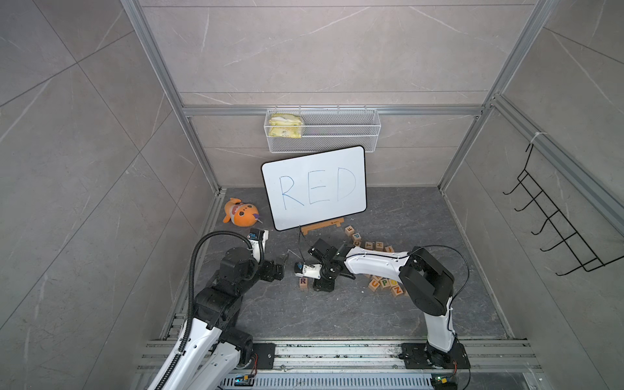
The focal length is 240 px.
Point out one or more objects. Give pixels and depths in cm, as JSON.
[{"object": "metal base rail", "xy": [271, 360], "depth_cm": 74.5}, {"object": "wooden block letter U", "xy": [374, 284], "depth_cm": 87.5}, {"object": "wooden easel stand", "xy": [338, 222], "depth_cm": 104.0}, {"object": "orange plush toy", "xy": [243, 214], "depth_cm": 101.2}, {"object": "white dry-erase board", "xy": [306, 189], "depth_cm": 95.3}]
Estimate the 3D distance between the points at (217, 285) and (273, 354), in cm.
37.3
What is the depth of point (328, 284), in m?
0.808
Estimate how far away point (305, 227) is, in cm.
102.1
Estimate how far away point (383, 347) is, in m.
0.777
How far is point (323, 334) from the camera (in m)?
0.796
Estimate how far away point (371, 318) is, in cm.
83.2
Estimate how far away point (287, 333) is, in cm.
80.1
